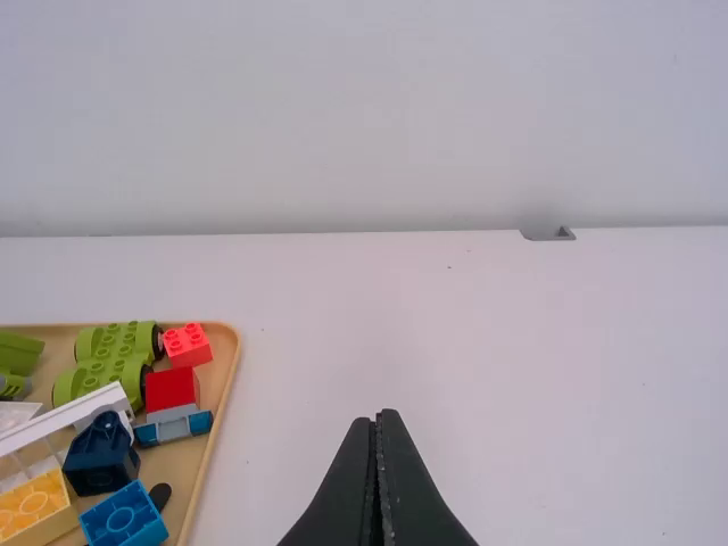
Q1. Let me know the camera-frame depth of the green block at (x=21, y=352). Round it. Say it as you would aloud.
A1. thirteen inches

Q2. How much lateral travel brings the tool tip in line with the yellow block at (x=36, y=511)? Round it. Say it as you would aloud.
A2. seven inches left

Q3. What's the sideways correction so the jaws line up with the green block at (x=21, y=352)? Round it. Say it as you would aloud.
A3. eleven inches left

